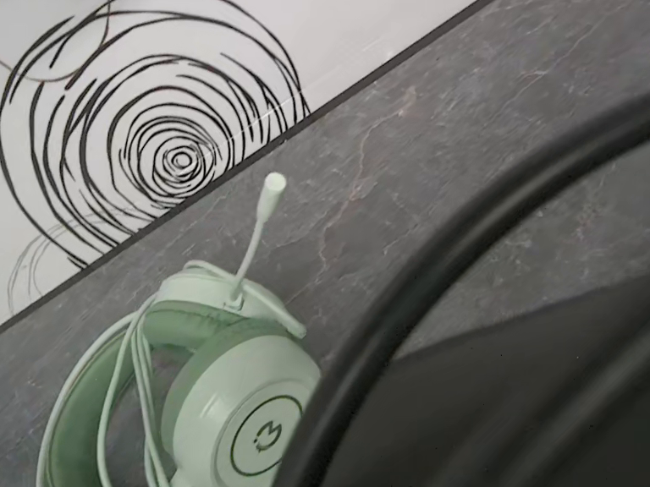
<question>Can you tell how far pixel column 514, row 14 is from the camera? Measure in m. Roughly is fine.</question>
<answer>About 0.54 metres.</answer>
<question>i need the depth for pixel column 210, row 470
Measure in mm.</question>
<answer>About 311 millimetres.</answer>
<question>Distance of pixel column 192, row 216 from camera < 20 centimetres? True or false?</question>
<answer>False.</answer>
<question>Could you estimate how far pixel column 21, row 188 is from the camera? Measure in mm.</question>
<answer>About 553 millimetres.</answer>
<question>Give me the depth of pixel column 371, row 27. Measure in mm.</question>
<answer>About 585 millimetres.</answer>
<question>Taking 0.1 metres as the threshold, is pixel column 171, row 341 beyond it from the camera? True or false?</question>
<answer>True.</answer>
